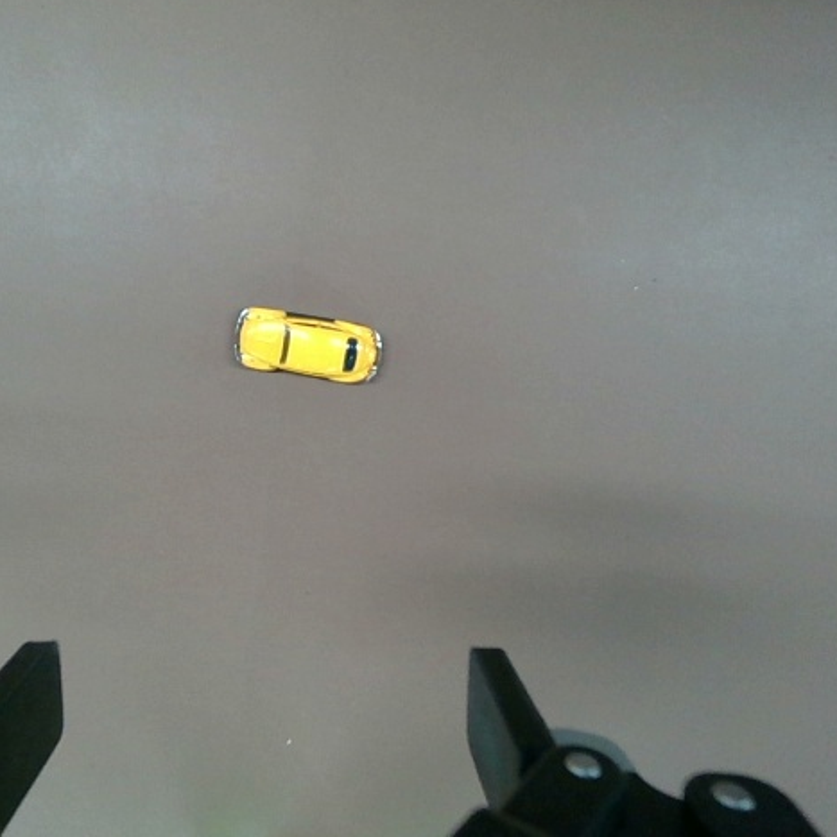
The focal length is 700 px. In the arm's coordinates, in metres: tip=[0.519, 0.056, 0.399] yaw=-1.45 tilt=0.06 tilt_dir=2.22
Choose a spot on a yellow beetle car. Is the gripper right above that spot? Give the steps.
Yellow beetle car: at (325, 348)
Spot straight below the gripper: (324, 410)
Error right in the image ≈ 0.002 m
Error up in the image ≈ 0.052 m
Image right, in the arm's axes = (cos(yaw), sin(yaw)) = (cos(-1.45), sin(-1.45)) = (0.121, -0.993)
Image up, in the arm's axes = (-sin(yaw), cos(yaw)) = (0.993, 0.121)
Move = error right × image right + error up × image up = 0.002 × (0.121, -0.993) + 0.052 × (0.993, 0.121) = (0.052, 0.004) m
New position = tip + move = (0.519, 0.056) + (0.052, 0.004) = (0.571, 0.060) m
Distance to move = √(0.052² + 0.004²) = 0.052 m
Lined up (within 0.02 m)? 0.052 ≥ 0.02, so no
